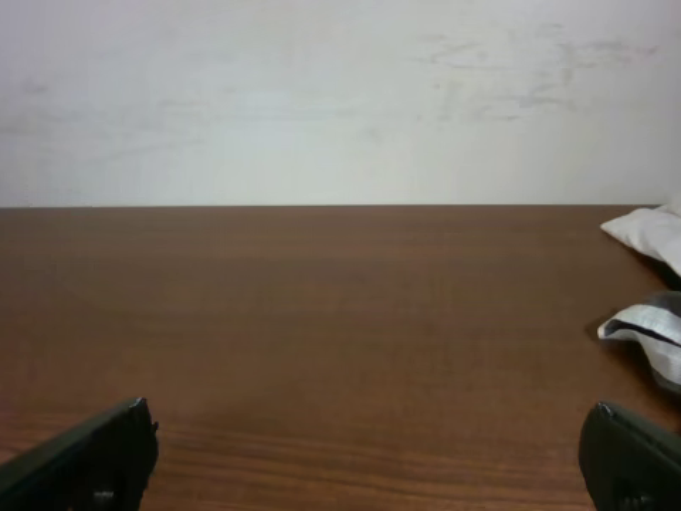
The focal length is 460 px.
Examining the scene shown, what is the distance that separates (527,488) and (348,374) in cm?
14.7

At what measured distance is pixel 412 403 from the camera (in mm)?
322

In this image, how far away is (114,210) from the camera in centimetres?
69.8

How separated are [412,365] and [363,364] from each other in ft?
0.12

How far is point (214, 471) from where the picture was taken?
0.949ft

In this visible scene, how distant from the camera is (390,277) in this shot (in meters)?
0.47

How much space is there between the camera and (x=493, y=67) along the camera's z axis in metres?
0.53

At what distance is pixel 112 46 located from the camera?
1.955 feet

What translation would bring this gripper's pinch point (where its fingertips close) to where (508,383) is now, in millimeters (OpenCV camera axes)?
(117, 59, 233)

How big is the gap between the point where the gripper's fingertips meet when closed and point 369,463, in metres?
0.21

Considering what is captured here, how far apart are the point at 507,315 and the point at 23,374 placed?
41.0 cm

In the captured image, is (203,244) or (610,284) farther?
(203,244)

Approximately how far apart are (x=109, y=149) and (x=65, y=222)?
121mm

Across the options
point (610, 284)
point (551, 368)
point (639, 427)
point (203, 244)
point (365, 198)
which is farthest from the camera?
point (365, 198)

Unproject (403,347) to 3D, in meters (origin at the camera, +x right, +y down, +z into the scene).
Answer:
(0.052, 0.075, 0.375)

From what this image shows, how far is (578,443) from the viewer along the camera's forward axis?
279mm

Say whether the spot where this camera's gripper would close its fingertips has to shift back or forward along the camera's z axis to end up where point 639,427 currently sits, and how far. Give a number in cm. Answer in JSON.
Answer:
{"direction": "back", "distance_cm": 2.0}

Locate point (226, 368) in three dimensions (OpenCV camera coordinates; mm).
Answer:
(-91, 90, 374)

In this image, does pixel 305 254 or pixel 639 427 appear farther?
pixel 305 254

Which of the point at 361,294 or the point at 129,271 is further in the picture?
the point at 129,271

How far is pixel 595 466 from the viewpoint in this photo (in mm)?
87

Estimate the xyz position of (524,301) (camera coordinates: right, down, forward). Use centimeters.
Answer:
(17.0, 4.3, 41.5)

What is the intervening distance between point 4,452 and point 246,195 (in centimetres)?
41.5

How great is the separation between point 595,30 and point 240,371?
1.697 ft

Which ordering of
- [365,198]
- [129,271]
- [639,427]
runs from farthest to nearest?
[365,198]
[129,271]
[639,427]

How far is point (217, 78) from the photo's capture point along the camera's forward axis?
0.59 metres

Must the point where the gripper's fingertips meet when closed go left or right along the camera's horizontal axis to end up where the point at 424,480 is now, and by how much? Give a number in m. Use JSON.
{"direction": "right", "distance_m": 0.045}
